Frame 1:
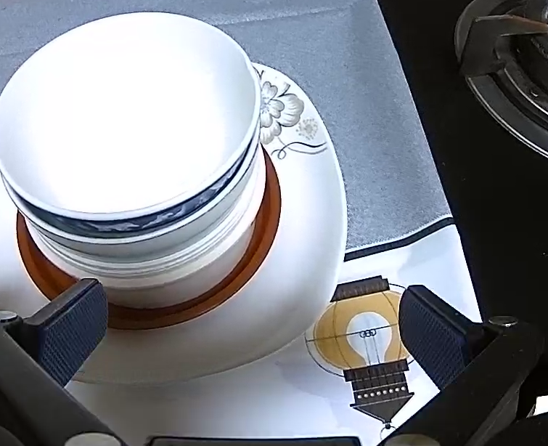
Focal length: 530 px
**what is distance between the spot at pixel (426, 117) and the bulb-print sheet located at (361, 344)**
Best guess: 16.8 cm.

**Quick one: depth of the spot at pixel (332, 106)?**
The camera is 36.7 cm from the spot at pixel (332, 106).

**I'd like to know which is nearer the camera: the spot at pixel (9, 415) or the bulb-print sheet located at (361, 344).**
The spot at pixel (9, 415), by the look of it.

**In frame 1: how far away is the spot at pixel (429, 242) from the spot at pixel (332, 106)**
About 11.8 cm.

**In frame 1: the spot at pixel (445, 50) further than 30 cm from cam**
yes

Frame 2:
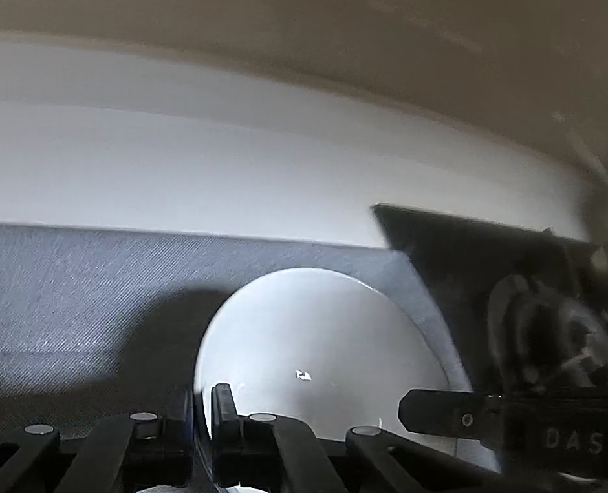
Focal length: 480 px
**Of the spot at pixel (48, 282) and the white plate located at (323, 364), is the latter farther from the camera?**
no

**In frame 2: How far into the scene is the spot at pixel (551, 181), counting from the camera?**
61.1 cm.

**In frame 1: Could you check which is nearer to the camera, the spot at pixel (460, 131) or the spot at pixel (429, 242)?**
Should be the spot at pixel (429, 242).

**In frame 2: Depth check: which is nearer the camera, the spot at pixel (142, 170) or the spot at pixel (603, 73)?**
The spot at pixel (142, 170) is in front.

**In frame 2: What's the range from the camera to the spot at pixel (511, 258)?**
46.3 cm.

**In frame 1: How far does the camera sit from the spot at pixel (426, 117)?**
It's roughly 36.6 cm from the lens.

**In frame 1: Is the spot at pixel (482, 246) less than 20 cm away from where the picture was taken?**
no

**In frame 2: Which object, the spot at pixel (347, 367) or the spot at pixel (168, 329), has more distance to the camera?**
The more distant is the spot at pixel (168, 329).

